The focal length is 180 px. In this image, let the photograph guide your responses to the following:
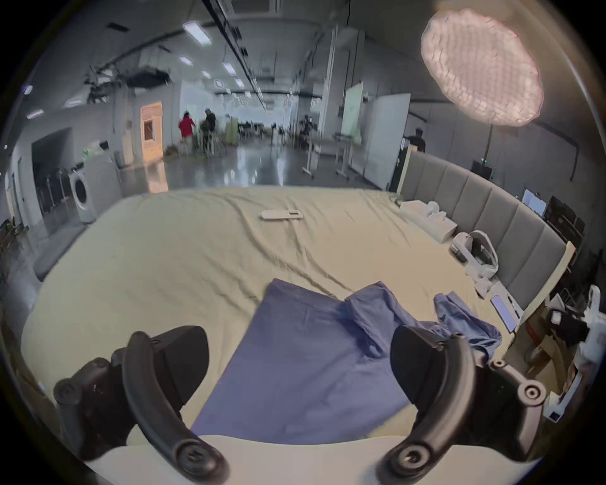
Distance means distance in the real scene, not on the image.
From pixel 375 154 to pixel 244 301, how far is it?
3.599 m

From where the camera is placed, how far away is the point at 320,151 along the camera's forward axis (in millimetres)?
5599

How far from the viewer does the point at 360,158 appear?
3.690 metres

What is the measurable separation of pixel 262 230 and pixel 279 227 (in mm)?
62

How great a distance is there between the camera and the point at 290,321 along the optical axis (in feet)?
1.059

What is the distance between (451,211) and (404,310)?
0.765m

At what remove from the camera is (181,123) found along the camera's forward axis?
417.1 centimetres

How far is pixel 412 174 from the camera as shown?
40.26 inches

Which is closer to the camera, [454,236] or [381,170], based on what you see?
[454,236]

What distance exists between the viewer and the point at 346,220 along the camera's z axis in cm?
71.4

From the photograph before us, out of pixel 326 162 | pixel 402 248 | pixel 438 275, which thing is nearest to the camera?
pixel 438 275

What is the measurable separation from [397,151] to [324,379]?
3073 mm

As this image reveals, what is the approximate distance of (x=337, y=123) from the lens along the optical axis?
4.898 metres

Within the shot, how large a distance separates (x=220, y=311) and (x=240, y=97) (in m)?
7.436

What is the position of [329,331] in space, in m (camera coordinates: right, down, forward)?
(0.050, 0.167, 0.314)

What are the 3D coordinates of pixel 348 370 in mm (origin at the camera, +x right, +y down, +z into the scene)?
(78, 218, 250)

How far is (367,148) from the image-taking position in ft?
10.920

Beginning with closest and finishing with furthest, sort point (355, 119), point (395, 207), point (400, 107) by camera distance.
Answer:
point (395, 207), point (400, 107), point (355, 119)

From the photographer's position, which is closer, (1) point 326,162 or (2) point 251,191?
(2) point 251,191

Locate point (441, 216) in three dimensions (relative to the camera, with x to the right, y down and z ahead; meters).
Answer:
(0.704, -0.137, 0.735)

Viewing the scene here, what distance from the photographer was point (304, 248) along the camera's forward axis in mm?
525

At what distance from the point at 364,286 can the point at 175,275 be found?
47.6 cm

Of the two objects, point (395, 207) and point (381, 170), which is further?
point (381, 170)
